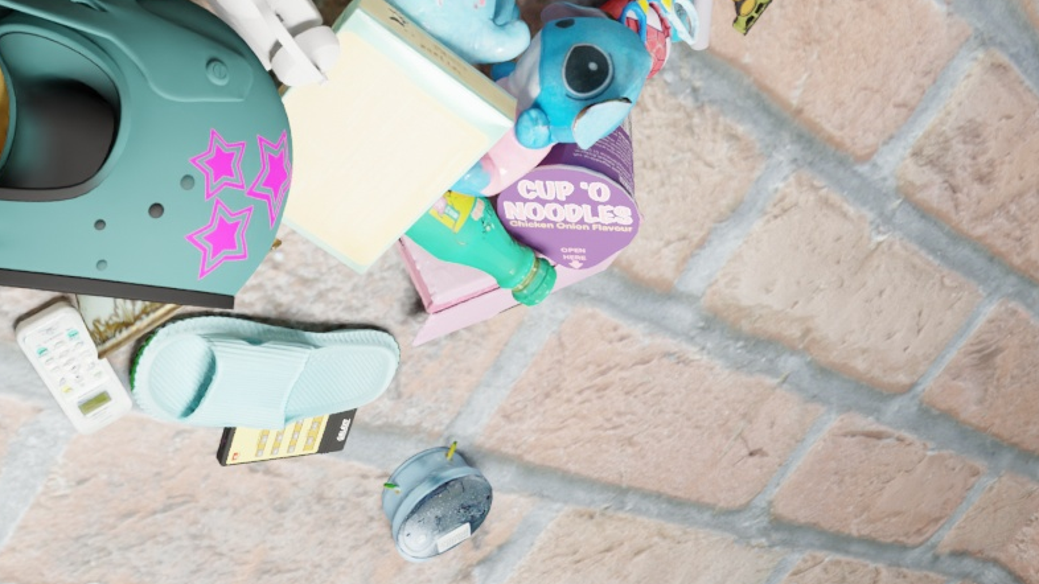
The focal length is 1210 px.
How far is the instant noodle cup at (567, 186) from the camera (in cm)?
107.2
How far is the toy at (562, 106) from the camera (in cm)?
96.4
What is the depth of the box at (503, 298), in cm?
114.6
